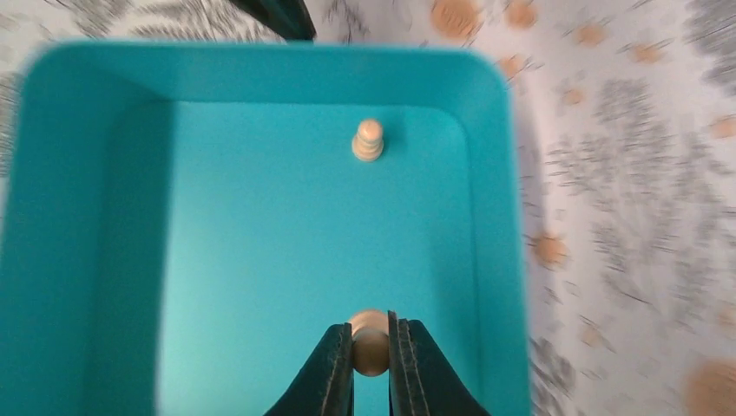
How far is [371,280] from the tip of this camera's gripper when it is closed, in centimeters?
9.1

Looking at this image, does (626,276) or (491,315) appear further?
(626,276)

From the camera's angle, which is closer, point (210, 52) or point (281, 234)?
point (210, 52)

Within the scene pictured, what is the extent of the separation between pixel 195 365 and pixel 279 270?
0.058m

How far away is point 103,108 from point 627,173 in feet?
0.899

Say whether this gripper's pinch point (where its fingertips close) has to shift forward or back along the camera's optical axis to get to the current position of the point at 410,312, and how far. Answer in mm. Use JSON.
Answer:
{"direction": "forward", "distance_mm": 90}

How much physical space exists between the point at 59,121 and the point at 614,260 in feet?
0.886

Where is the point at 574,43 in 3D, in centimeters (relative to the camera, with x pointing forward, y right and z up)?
(21.7, 12.0, 9.8)

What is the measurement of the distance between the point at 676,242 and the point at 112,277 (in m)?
0.294

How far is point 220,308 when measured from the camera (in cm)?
17.9

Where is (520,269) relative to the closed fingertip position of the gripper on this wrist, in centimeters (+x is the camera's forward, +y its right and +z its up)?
(5.1, 5.7, 1.1)

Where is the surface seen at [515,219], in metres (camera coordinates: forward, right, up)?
(0.149, 0.058, -0.003)

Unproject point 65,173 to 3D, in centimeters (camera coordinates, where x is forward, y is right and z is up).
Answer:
(15.5, -12.8, 1.6)

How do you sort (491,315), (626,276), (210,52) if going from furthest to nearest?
(626,276)
(491,315)
(210,52)

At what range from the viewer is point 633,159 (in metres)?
0.208

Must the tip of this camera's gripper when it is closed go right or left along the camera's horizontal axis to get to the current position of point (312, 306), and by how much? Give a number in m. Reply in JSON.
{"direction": "left", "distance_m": 0.030}

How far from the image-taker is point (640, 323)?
0.637ft

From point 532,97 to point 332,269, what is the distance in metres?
0.146

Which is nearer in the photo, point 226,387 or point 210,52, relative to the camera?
point 210,52

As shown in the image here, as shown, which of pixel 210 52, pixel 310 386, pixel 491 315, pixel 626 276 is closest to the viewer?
pixel 310 386

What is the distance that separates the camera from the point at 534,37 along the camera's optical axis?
0.215 metres

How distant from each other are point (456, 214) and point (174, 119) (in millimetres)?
154

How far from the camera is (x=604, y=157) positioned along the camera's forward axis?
0.679ft

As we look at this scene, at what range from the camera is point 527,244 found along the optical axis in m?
0.196

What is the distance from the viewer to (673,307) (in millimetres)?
197

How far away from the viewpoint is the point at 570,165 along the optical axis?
205 mm

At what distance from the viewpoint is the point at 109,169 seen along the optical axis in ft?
0.607
